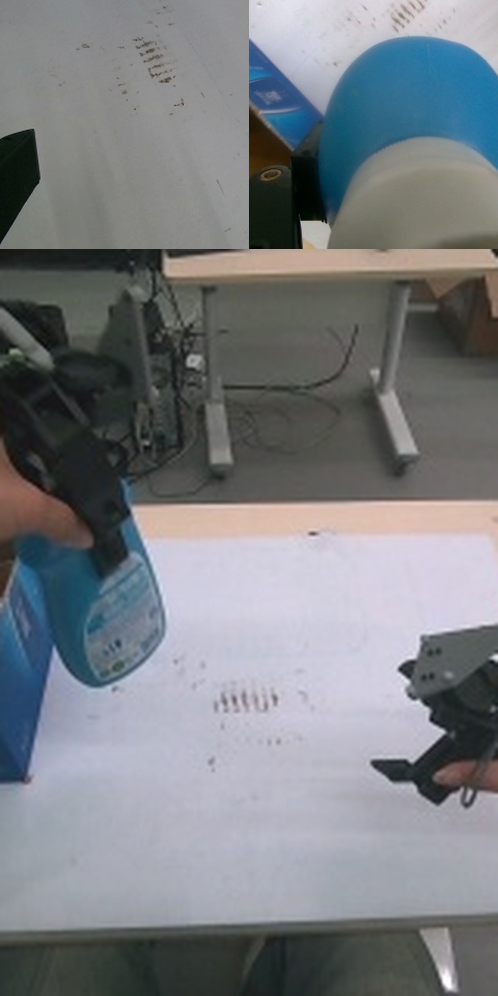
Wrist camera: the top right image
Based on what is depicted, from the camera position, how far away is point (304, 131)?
0.995 ft

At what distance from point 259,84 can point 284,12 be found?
156mm

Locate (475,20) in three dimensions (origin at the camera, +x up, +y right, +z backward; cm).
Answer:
(17.1, 16.8, -36.5)

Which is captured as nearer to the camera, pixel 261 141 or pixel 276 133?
pixel 276 133

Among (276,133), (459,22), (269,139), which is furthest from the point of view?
(269,139)

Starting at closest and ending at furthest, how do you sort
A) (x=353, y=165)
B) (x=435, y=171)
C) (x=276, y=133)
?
(x=435, y=171) → (x=353, y=165) → (x=276, y=133)

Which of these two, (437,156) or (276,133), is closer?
(437,156)

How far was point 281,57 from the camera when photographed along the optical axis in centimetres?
39.0

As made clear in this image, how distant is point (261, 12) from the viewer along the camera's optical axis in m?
0.375

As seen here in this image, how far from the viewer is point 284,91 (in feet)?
1.125

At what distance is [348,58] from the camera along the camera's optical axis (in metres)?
0.386

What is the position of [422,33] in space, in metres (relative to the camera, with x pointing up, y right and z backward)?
(0.151, 0.082, -0.372)

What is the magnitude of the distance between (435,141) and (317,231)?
468mm

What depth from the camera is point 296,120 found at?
0.305 meters

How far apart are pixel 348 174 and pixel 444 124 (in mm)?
38

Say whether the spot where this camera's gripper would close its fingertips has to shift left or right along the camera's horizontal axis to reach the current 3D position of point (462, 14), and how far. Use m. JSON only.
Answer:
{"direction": "right", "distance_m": 0.133}

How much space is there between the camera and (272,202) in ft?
0.236

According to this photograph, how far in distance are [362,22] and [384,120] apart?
0.338 metres

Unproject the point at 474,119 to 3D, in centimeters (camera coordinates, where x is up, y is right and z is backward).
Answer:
(0.2, 3.6, -8.0)

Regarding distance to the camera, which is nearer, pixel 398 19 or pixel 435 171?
pixel 435 171

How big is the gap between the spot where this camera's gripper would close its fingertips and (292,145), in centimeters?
17.6

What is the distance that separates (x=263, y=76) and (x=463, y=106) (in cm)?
31.1

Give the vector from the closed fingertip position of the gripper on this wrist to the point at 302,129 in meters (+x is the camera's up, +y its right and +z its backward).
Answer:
(0.001, -0.107, -0.191)

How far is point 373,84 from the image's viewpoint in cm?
8.5

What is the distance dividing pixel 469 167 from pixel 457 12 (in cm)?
37.7

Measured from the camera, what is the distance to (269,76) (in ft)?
1.108

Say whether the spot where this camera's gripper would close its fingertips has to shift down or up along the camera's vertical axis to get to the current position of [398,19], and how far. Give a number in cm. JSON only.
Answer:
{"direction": "up", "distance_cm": 18.1}
